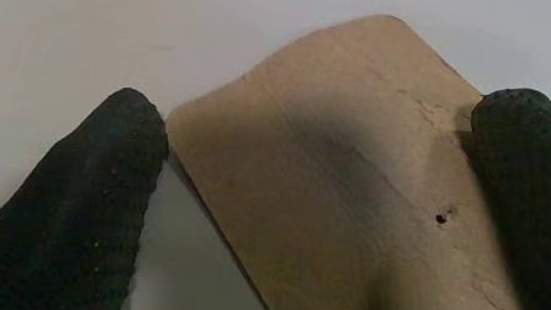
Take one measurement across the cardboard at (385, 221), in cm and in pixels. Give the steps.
Real size: about 4.5 cm
Edges: (259, 293), (472, 172)
Apparent size = sqrt((472 - 259)^2 + (293 - 172)^2) = 245 px
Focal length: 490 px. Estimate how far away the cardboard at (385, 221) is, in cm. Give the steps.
Depth = focal length * real size / apparent size = 490 * 4.5 / 245 = 9.0 cm
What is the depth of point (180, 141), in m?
0.10
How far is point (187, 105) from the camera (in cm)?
10.7
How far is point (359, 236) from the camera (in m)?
0.09
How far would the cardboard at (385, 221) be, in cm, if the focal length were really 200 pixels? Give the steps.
Depth = focal length * real size / apparent size = 200 * 4.5 / 245 = 3.7 cm
